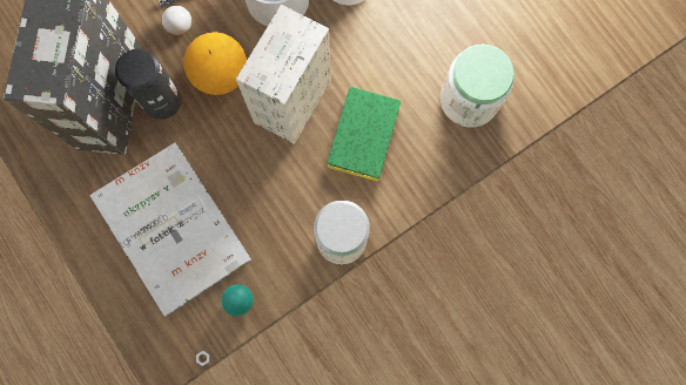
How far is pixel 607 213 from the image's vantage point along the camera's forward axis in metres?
1.834

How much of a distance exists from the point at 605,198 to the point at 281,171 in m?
1.114

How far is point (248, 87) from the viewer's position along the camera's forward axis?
851 mm

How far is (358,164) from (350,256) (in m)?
0.145

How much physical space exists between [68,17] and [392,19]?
0.444 metres

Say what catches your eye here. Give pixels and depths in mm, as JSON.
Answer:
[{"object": "box", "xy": [72, 62], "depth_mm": 804}, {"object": "sponge", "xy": [363, 134], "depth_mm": 995}, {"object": "ball", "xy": [237, 299], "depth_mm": 942}]

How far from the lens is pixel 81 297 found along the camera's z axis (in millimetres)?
1795

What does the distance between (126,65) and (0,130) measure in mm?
246

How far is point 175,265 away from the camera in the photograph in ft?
3.211

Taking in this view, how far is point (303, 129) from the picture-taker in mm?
1024

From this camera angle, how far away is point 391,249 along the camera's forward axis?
1817mm

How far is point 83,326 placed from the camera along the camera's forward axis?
1.783 m

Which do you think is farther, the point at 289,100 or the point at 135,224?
the point at 135,224

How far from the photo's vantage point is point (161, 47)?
41.14 inches

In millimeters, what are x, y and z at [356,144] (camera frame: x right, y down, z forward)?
(18, -64, 993)

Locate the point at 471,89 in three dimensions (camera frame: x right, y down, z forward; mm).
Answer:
(161, -128, 916)

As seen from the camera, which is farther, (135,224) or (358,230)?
(135,224)
